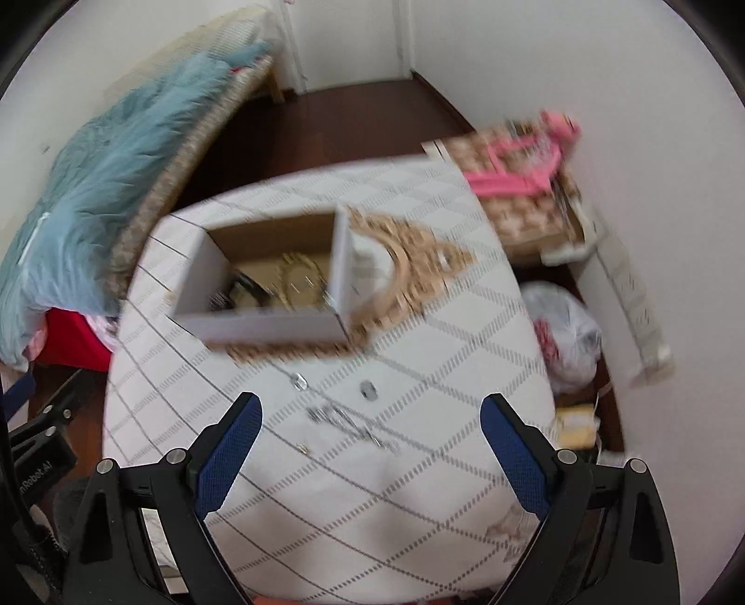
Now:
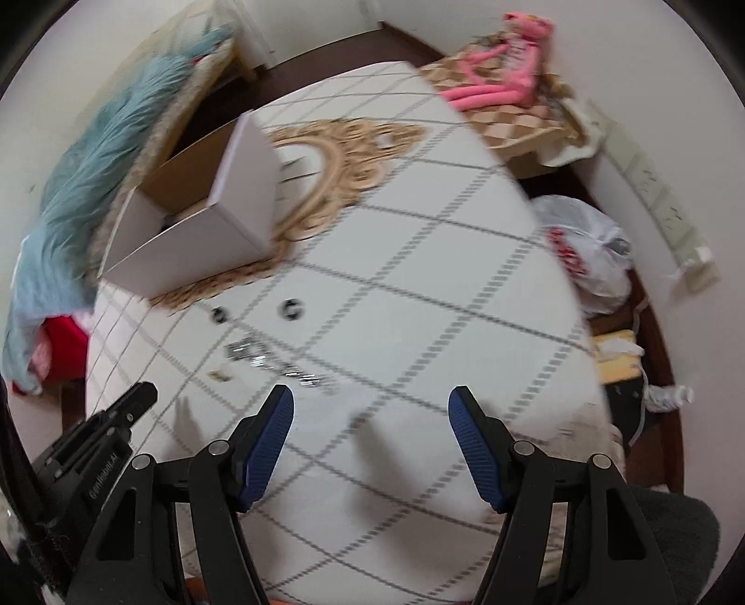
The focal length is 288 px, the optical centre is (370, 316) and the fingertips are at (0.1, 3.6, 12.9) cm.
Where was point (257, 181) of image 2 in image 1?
[348, 278]
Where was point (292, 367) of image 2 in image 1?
[365, 432]
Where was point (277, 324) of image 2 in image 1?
[355, 399]
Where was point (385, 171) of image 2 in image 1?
[441, 288]
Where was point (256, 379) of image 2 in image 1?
[333, 438]
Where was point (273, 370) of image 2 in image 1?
[348, 433]
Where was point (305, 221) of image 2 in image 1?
[380, 319]
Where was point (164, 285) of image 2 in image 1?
[235, 340]
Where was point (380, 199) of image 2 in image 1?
[438, 315]
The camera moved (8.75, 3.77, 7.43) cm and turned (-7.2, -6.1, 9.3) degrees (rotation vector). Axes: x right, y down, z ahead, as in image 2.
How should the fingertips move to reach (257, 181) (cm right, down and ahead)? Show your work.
In image 1: (348, 278)
Lens distortion: too large to triangulate
Depth by eye ~ 19.4 cm
Right of the camera ~ -8.8 cm
Down from the camera ~ -10.5 cm
From the fingertips = (right, down, depth) - fingertips = (-8.8, -10.5, 19.4) - (0.1, 3.6, 12.9) = (-8.9, -14.1, 6.5) cm
Is that point where the fingertips would close? no
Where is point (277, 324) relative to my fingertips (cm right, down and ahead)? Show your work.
In image 1: (355, 399)
Lens distortion: small
With the camera's turn undone = (355, 399) rotated by (7.2, 6.1, -9.3) degrees = (396, 360)
Disparity in x = 396 - 277 = 119 px
Pixels from centre = 396 - 370 = 26 px
Depth = (focal length * move right - pixels from centre * move ahead) / disparity = (288 * 8.75 - 26 * 7.43) / 119 = (2520 - 193.18) / 119 = 2326.82 / 119 = 19.6 cm
Right of the camera ~ -6.5 cm
Down from the camera ~ 0.6 cm
From the fingertips = (right, down, depth) - fingertips = (-6.5, 0.6, 19.6) - (0.1, 3.6, 12.9) = (-6.6, -3.0, 6.7) cm
Is that point where the fingertips would close? no
